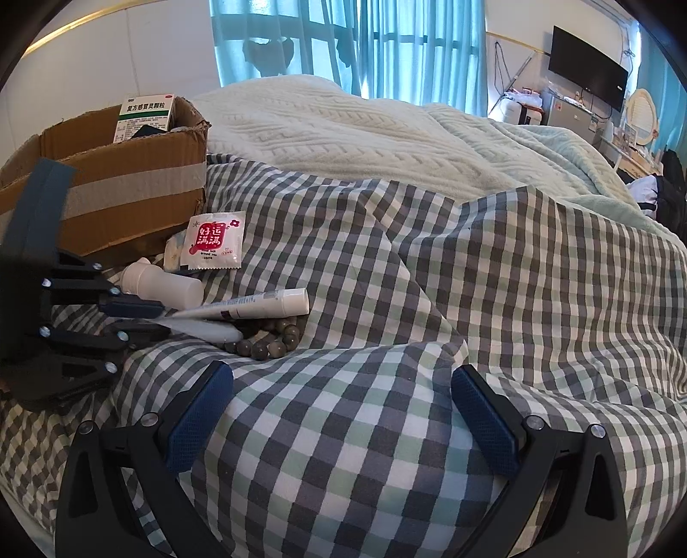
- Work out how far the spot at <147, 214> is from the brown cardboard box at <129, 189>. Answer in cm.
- 3.8 cm
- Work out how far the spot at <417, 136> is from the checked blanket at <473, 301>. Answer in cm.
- 34.6 cm
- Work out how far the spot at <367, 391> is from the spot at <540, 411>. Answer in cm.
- 8.6 cm
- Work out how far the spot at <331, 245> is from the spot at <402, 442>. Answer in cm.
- 16.1 cm
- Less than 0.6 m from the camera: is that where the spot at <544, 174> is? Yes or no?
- yes
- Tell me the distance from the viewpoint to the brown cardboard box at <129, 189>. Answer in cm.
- 17.4 cm
